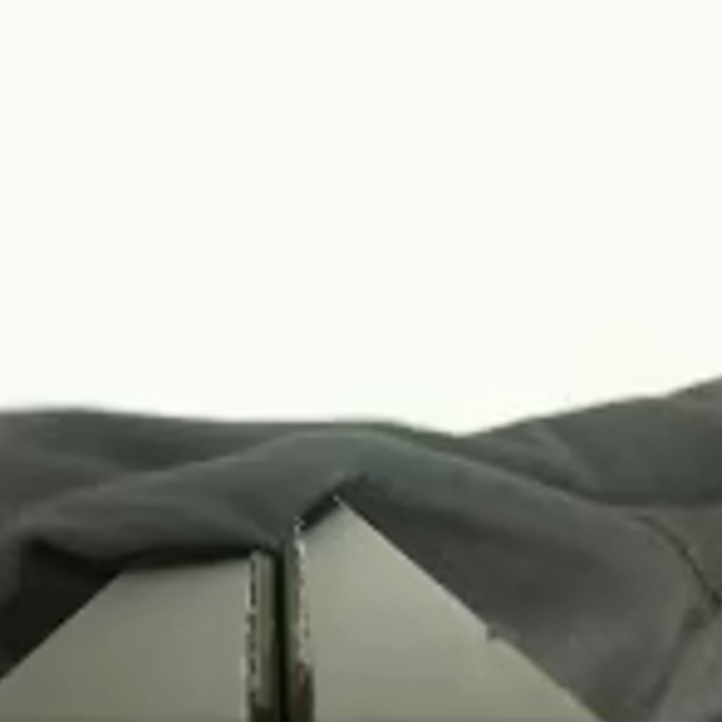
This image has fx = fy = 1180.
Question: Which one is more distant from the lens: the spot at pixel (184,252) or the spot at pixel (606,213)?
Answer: The spot at pixel (606,213).

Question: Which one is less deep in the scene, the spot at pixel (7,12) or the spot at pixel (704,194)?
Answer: The spot at pixel (7,12).

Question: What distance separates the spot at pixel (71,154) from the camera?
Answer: 0.185 metres.

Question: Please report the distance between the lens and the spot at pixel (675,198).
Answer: 0.298 metres.

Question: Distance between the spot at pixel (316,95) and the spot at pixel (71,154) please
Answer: 0.050 metres.

